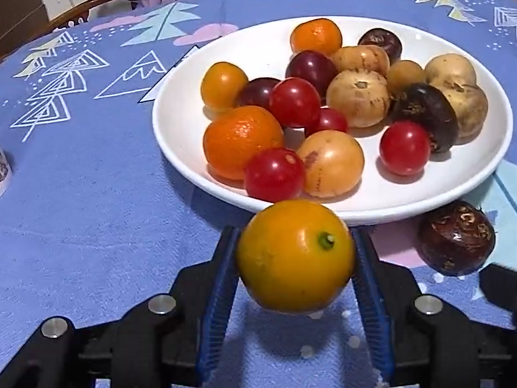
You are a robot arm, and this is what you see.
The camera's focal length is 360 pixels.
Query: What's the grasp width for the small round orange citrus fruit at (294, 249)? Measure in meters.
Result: 0.035
